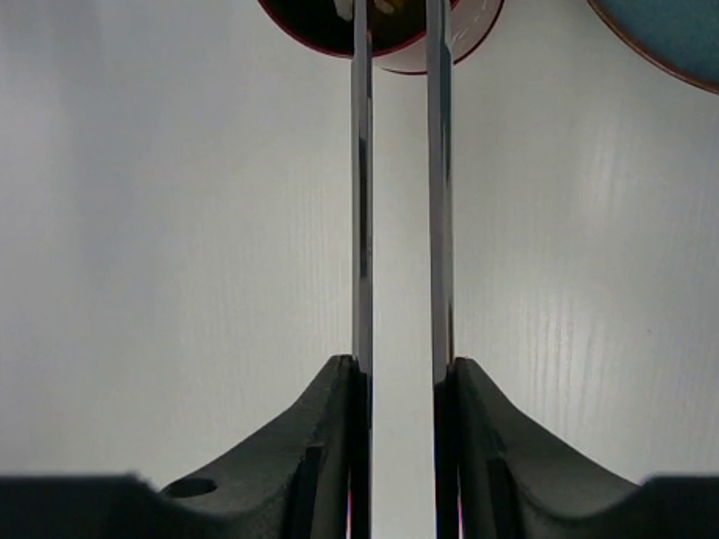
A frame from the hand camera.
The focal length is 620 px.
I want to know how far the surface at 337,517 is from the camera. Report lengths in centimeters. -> That's 10.1cm.
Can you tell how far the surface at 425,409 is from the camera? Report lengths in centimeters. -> Maybe 34.2cm.
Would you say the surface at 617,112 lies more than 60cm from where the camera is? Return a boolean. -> False
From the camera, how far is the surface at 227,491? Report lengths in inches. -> About 2.8in.
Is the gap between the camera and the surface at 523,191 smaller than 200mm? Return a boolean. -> False
